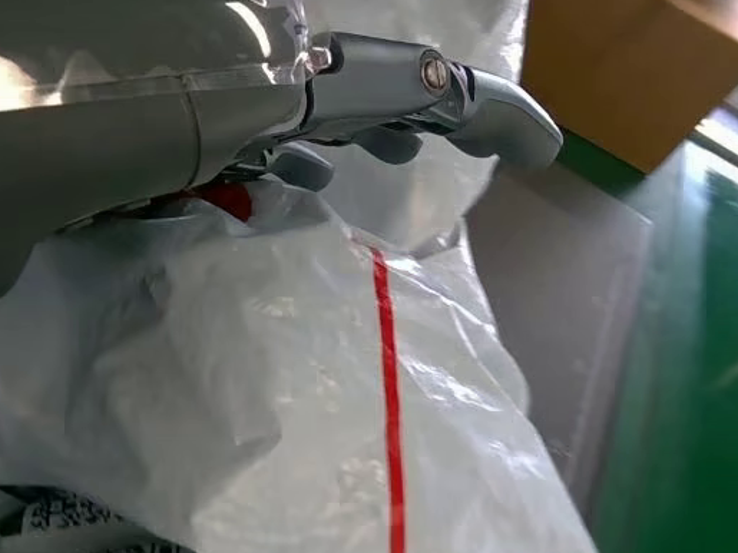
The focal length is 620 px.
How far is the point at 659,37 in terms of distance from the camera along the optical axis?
39.8 centimetres

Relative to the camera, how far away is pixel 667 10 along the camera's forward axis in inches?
15.17

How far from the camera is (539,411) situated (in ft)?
0.91

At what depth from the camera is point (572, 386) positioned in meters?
0.29
